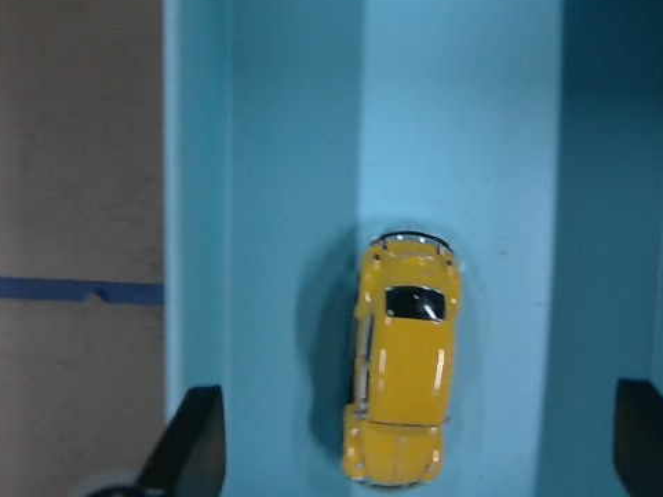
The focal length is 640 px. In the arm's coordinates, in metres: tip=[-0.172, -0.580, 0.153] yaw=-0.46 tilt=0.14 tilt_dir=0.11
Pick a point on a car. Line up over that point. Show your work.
Car: pixel (404, 377)
Going straight down, the gripper lands at: (364, 294)
Gap right in the picture ≈ 0.016 m
Gap up in the picture ≈ -0.034 m
Picture right, in the arm's axes = (cos(yaw), sin(yaw)) = (cos(-0.46), sin(-0.46)) = (0.896, -0.444)
Picture up, in the arm's axes = (-sin(yaw), cos(yaw)) = (0.444, 0.896)
Move = gap right × picture right + gap up × picture up = 0.016 × (0.896, -0.444) + (-0.034) × (0.444, 0.896) = (-0.001, -0.038) m
New position = tip + move = (-0.172, -0.580) + (-0.001, -0.038) = (-0.173, -0.618) m
Distance to move = √((-0.001)² + (-0.038)²) = 0.038 m
Lined up before moving (within 0.02 m)? 0.038 ≥ 0.02, so no
